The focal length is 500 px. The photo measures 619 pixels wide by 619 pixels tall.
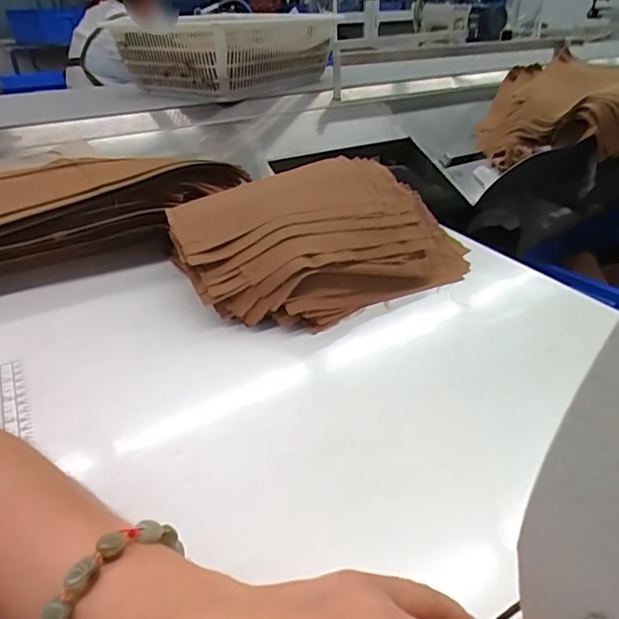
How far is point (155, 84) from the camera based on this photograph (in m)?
1.049

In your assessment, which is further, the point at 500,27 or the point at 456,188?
the point at 500,27

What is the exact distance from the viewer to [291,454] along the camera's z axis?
50.8 cm

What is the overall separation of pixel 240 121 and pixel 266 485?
2.284 ft

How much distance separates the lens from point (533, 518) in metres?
0.108

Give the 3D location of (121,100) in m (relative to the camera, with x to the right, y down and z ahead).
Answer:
(-0.406, -0.451, 1.072)

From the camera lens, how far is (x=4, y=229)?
0.479 m

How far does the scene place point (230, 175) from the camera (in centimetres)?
59.0

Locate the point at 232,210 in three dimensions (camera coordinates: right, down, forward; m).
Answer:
(-0.076, -0.098, 0.493)

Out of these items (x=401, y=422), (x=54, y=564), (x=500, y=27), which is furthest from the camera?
(x=500, y=27)

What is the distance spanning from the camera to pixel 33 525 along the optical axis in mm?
217

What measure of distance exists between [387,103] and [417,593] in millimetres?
1106

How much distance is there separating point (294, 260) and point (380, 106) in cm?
80.2

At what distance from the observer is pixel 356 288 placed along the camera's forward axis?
0.472 m

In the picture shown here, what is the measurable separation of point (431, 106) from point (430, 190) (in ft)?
0.872

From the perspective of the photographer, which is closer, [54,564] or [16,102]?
[54,564]

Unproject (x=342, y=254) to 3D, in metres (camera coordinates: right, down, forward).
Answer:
(0.031, -0.052, 0.466)

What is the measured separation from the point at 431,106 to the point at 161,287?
0.912m

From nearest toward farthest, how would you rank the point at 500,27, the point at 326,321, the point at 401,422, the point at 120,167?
the point at 326,321, the point at 401,422, the point at 120,167, the point at 500,27

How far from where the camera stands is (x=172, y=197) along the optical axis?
56.2 centimetres

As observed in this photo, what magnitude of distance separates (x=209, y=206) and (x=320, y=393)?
22.1 centimetres

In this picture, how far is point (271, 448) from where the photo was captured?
0.508 metres

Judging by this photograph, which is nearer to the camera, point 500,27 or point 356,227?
point 356,227
